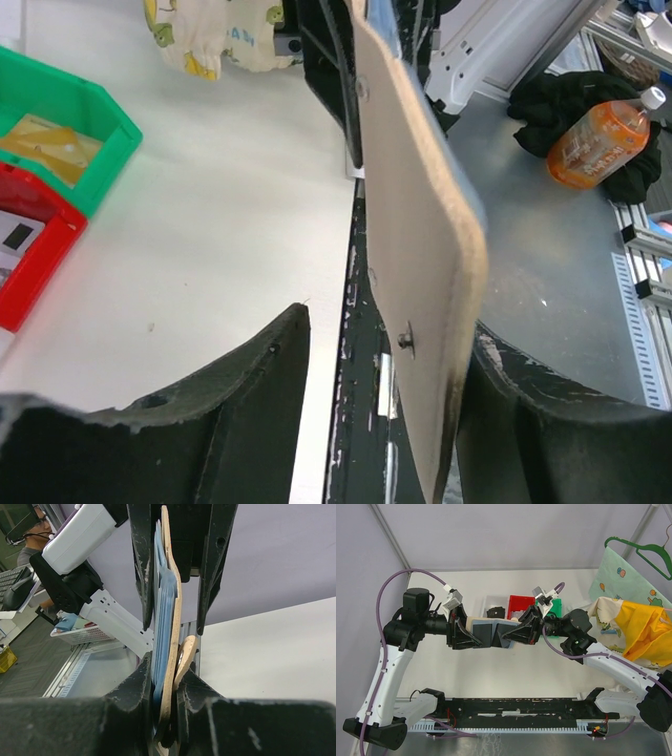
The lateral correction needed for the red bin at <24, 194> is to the left.
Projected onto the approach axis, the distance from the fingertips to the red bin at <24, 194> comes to 21 centimetres.
